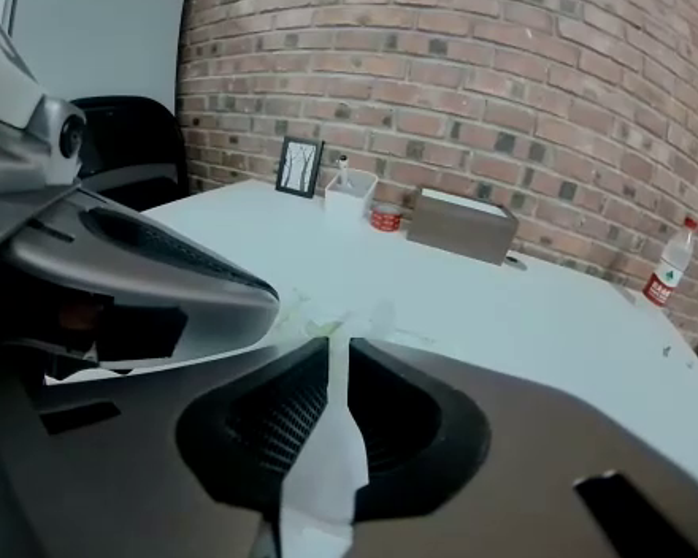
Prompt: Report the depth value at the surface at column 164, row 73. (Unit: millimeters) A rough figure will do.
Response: 422 mm

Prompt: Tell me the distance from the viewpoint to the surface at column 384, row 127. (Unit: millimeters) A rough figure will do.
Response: 464 mm

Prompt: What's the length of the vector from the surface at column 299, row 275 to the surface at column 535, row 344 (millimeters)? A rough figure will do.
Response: 337 mm

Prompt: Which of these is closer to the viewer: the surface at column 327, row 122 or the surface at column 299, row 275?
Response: the surface at column 299, row 275

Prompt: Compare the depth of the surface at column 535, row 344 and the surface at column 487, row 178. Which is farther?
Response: the surface at column 487, row 178

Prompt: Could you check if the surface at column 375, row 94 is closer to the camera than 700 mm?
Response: yes

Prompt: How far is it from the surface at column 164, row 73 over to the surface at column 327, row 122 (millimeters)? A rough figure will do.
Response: 546 mm

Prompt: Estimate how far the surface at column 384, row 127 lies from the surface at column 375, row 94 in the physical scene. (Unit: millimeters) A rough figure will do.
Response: 80 mm

